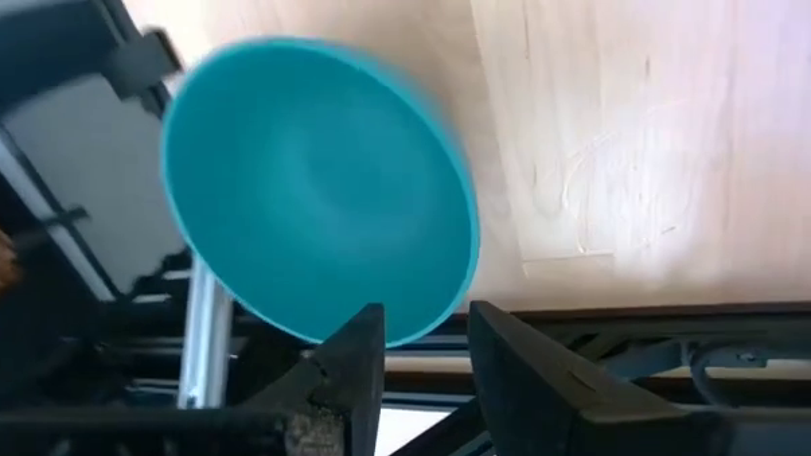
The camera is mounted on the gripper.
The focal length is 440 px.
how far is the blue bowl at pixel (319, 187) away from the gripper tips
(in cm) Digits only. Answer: 15.9
